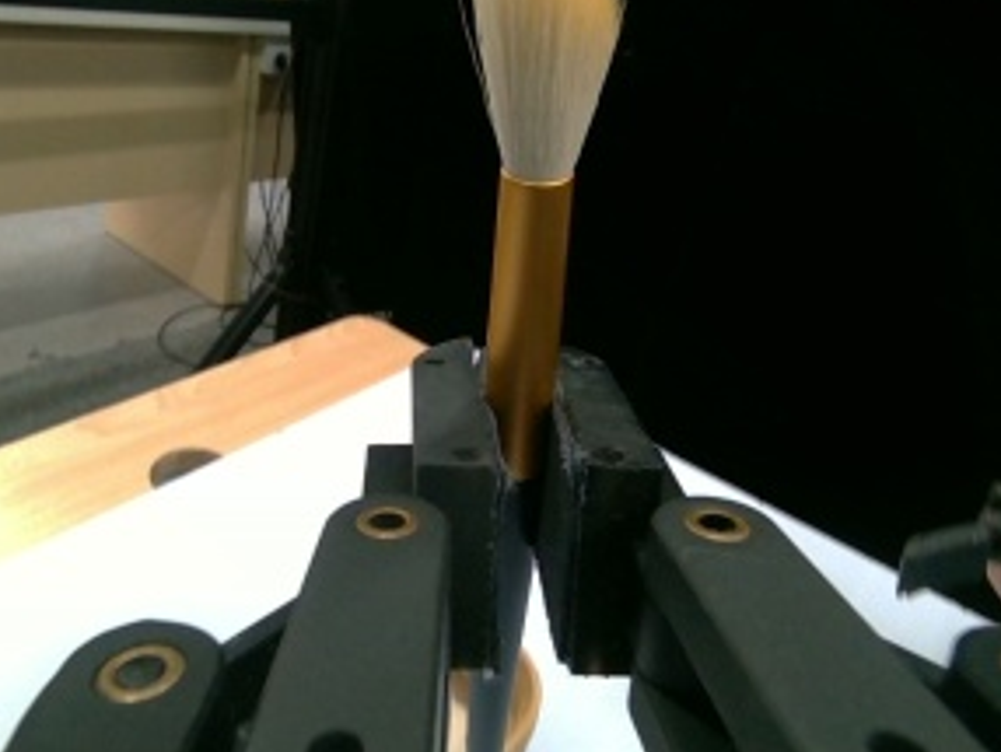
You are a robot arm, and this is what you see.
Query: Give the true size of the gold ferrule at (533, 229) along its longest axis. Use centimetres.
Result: approximately 3.6 centimeters
